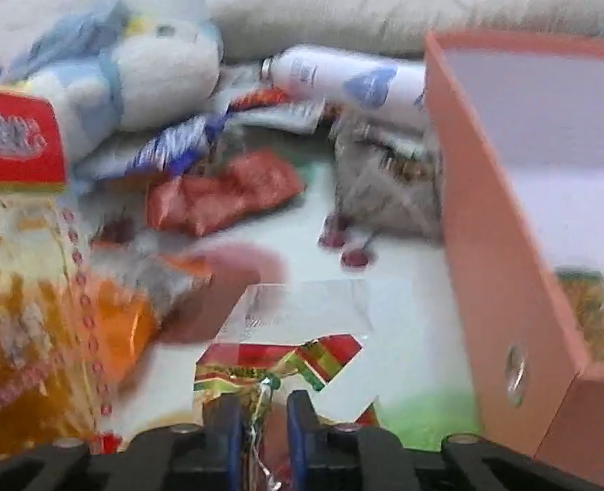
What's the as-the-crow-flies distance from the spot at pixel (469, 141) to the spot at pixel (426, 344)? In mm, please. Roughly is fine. about 117 mm
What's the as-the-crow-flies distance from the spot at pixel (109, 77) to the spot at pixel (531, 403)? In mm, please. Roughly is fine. about 441 mm
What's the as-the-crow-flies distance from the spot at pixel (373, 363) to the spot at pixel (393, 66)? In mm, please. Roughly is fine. about 288 mm
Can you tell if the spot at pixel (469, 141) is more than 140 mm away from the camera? yes
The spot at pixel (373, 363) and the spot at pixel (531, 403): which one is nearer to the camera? the spot at pixel (531, 403)
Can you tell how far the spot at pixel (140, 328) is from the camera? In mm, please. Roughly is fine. about 290 mm
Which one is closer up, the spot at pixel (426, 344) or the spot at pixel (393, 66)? the spot at pixel (426, 344)
